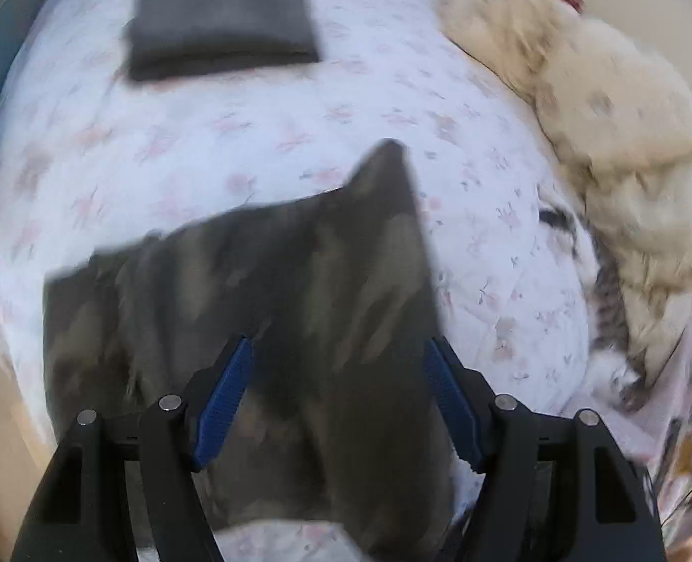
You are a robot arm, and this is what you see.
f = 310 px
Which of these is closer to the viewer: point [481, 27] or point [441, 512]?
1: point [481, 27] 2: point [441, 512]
2: point [441, 512]

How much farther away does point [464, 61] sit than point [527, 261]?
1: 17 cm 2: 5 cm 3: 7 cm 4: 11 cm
3: 7 cm

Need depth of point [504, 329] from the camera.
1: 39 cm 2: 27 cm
1: 39 cm

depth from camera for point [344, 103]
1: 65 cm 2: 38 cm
2: 38 cm

